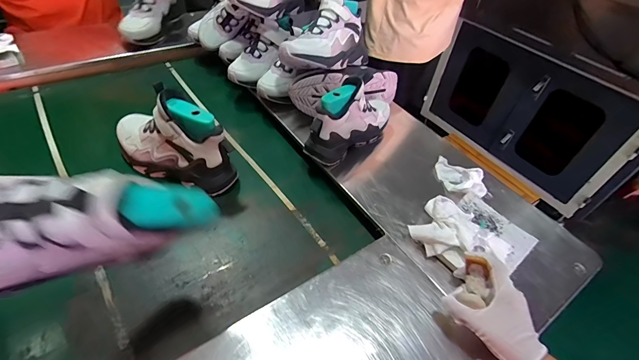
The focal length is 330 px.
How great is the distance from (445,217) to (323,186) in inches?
9.32

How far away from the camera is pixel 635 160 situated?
4.251 feet

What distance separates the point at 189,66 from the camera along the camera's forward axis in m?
0.923

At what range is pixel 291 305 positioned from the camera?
17.82 inches

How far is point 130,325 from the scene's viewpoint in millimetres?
442

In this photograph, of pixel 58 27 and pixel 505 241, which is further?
pixel 58 27

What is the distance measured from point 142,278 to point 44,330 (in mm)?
484

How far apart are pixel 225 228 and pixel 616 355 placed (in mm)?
1553

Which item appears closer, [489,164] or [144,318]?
[144,318]

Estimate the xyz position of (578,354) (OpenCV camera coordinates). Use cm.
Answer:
(99.4, 66.9, 126.7)

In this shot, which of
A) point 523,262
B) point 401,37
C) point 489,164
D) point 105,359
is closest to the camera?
point 105,359

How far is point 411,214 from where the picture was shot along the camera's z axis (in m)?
0.584

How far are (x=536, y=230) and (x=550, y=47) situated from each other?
3.817 feet

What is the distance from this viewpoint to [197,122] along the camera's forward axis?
0.535 metres

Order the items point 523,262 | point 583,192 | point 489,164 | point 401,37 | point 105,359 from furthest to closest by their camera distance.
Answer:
1. point 583,192
2. point 489,164
3. point 401,37
4. point 523,262
5. point 105,359

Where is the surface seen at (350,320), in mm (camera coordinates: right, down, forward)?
(42, 190, 447)

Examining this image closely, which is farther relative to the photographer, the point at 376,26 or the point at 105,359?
the point at 376,26

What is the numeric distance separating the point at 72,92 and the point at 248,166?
21.88 inches

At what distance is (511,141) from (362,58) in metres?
1.184

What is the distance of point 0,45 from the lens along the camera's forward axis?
0.799 m

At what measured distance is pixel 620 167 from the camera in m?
1.337

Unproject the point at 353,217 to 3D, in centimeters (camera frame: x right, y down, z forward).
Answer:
(6.3, 7.0, 61.4)

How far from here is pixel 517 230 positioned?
1.841 ft
